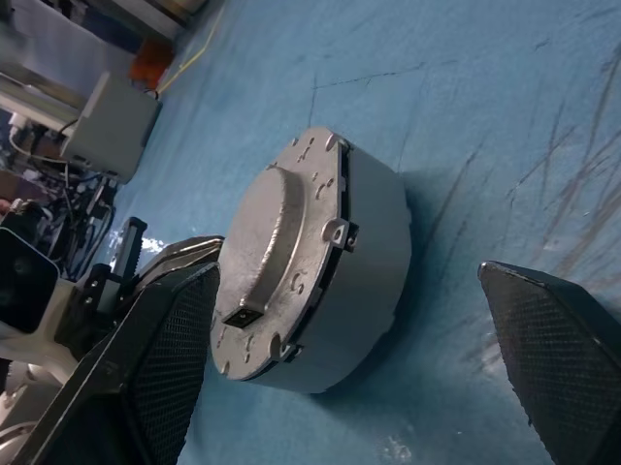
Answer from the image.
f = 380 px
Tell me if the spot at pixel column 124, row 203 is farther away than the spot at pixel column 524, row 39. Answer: yep
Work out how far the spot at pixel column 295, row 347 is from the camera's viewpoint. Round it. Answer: 11 cm
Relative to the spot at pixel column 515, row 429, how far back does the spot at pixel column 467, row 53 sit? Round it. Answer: 6 cm
